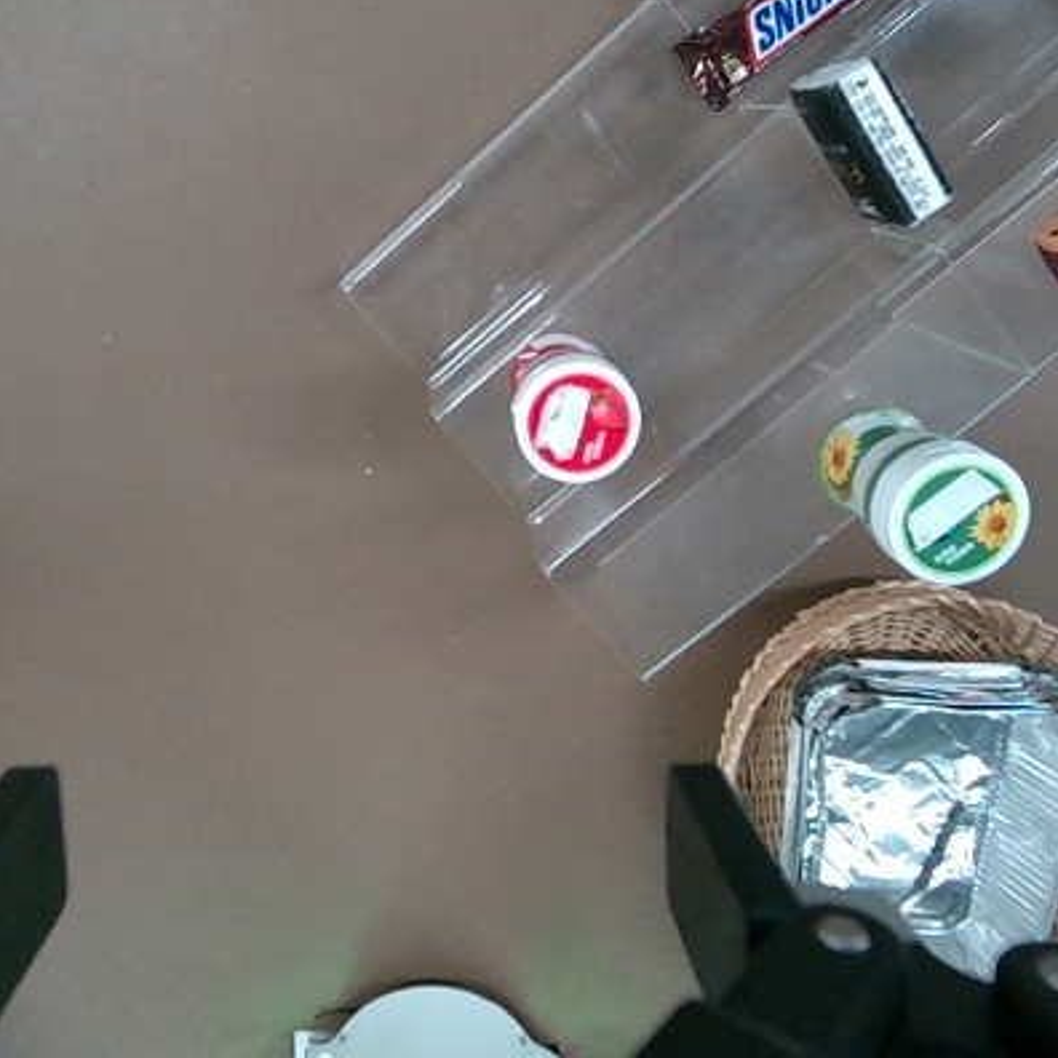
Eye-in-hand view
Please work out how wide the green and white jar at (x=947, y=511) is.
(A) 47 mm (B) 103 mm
A
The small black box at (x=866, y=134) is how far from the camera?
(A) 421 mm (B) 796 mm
A
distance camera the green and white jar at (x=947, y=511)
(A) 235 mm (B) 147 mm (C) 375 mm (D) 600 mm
C
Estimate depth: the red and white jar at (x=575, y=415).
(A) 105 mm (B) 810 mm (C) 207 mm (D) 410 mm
D
